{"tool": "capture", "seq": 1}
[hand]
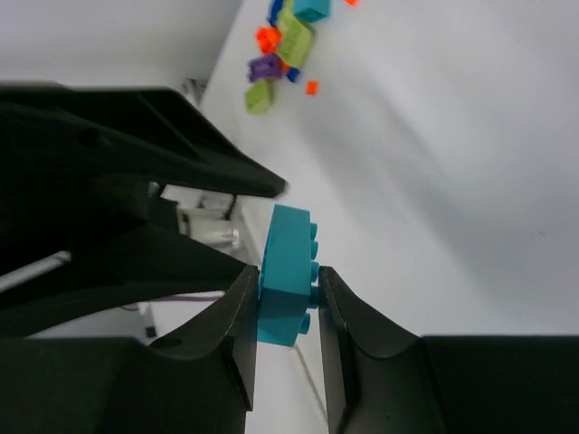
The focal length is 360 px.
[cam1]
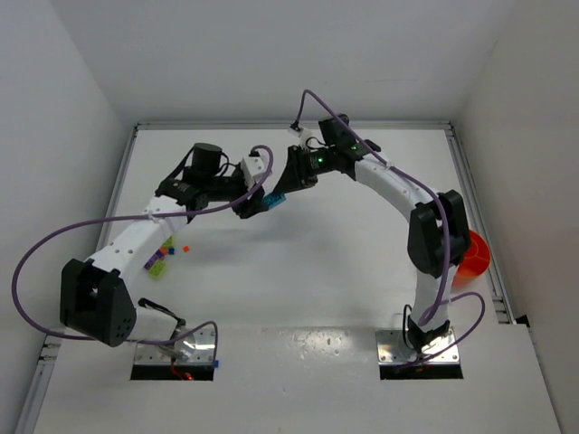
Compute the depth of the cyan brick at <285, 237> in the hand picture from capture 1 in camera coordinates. 158 millimetres
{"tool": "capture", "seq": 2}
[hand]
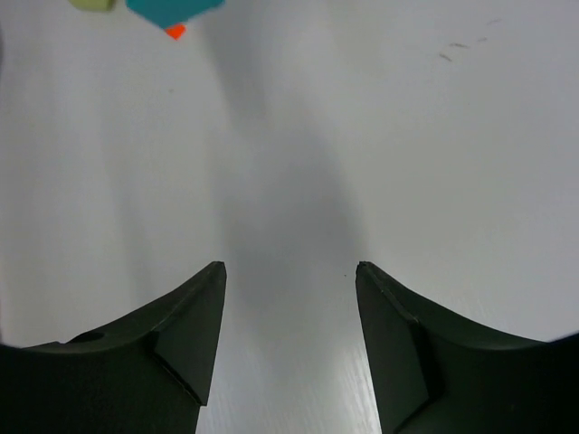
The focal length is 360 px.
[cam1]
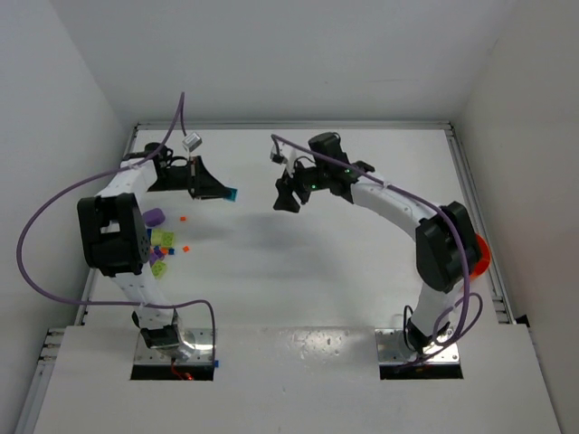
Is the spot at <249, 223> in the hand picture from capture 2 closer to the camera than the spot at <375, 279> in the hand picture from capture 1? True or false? True
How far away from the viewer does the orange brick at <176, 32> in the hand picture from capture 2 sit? 356 millimetres
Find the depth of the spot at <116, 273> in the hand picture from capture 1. 161 millimetres
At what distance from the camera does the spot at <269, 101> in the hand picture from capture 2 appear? 334 millimetres
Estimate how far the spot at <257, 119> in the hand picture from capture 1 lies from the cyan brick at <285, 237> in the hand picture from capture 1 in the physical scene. 407 millimetres
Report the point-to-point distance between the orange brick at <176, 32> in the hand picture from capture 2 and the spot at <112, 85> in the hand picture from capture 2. 83 millimetres
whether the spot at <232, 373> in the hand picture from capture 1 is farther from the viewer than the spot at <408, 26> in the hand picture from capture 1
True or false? False
